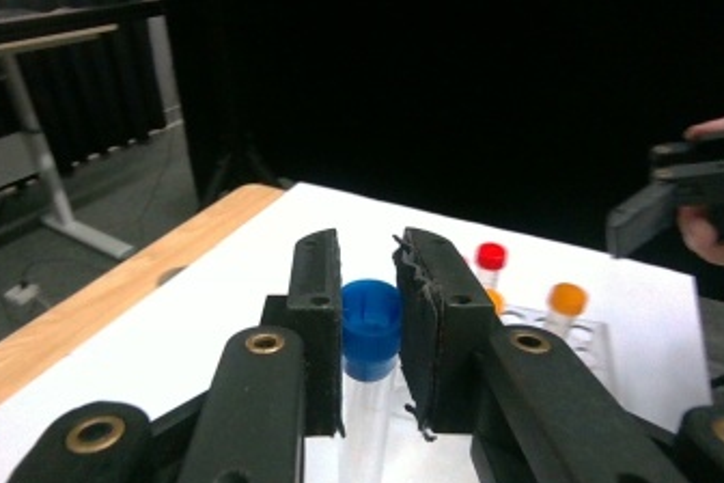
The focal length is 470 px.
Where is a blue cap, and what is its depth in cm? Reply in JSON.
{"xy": [371, 300], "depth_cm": 9.2}
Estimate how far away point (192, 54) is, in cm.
138.3
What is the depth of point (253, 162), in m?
1.595
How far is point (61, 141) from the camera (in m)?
2.138
